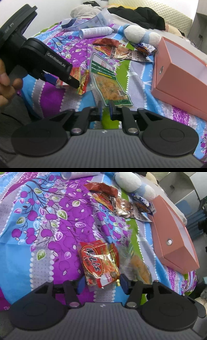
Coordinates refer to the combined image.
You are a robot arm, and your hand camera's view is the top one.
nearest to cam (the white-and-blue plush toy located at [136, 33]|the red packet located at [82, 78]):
The red packet
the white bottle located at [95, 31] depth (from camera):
18.9 inches
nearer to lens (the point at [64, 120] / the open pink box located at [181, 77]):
The point at [64, 120]
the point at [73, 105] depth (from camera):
8.7 inches
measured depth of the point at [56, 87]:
8.6 inches
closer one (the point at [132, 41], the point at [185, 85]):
The point at [185, 85]
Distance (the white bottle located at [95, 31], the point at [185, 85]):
19.1 inches
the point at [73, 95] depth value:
9.2 inches
